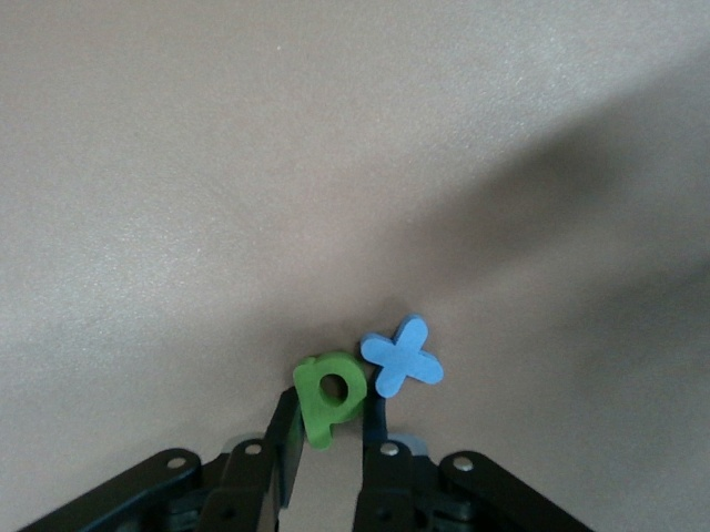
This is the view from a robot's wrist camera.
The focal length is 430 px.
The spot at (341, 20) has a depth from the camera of 14 centimetres.
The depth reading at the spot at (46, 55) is 14 centimetres.
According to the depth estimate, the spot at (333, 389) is 15 centimetres from the camera.
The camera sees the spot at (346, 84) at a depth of 14 centimetres.
